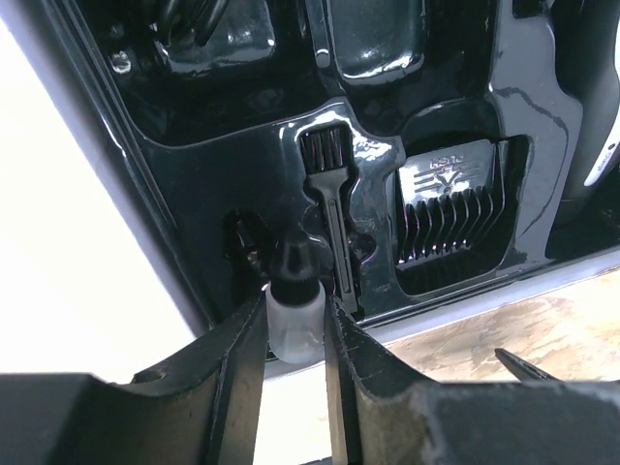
Can you tell if pixel (x=400, y=361) is more than 50 mm away from the camera?
(a) No
(b) Yes
-> b
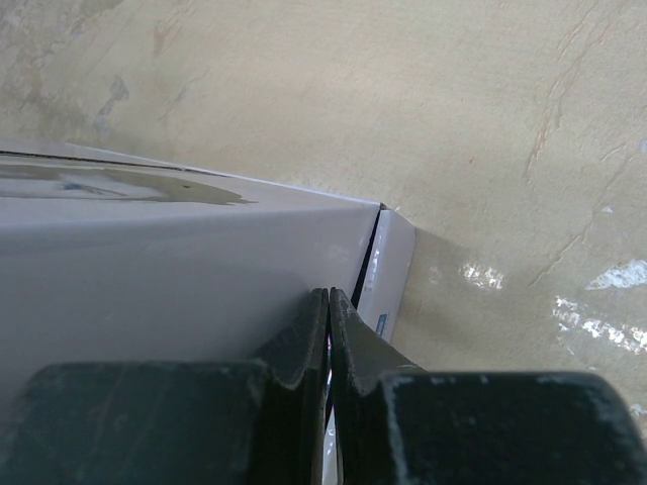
Can you tell if pixel (x=551, y=104) is more than 290 mm away from the camera?
(a) Yes
(b) No
-> b
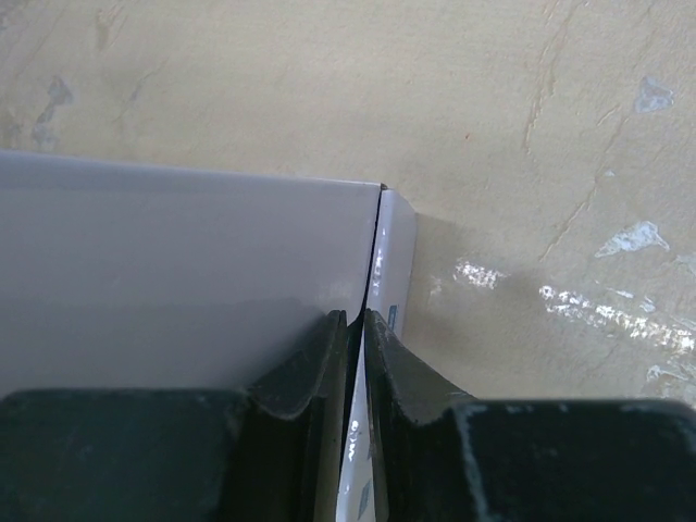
Can you tell if pixel (x=62, y=101) is more than 800 mm away from the camera?
(a) Yes
(b) No
-> b
